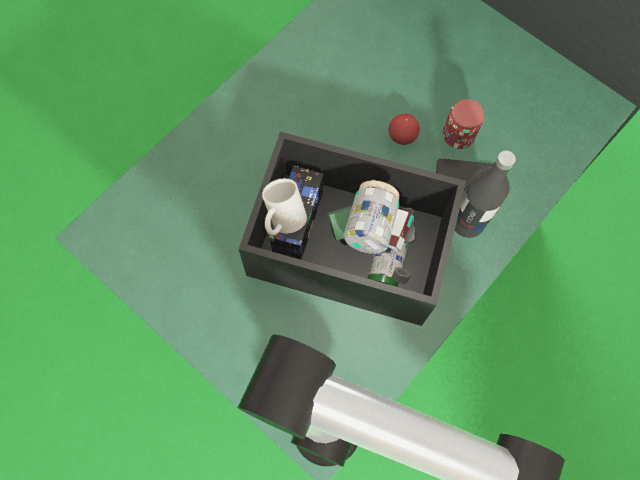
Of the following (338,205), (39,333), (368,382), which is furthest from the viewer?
(39,333)

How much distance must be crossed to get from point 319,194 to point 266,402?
640 mm

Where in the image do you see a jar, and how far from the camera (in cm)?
(372,217), 122.9 cm

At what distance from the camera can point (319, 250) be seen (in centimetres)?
142.2

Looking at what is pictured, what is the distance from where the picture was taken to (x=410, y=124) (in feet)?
4.797

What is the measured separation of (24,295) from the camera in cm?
215.3

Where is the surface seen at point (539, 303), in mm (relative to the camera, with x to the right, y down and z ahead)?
(717, 207, 2176)

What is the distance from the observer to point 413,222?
136.3 cm

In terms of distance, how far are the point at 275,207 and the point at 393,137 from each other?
1.228ft

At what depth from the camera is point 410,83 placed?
61.91 inches

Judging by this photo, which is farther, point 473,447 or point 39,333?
point 39,333

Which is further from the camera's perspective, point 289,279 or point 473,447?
point 289,279

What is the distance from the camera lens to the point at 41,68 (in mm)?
2448

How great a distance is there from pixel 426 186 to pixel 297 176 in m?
0.264

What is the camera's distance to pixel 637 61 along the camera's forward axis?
146.6 centimetres

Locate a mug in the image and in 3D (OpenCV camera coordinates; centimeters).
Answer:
[286,211], at (-6.3, -5.4, 126.1)

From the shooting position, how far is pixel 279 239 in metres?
1.328

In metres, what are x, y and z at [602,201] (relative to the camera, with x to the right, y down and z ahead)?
(0.978, -0.133, 2.306)

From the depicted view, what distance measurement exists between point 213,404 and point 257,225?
94.4 centimetres
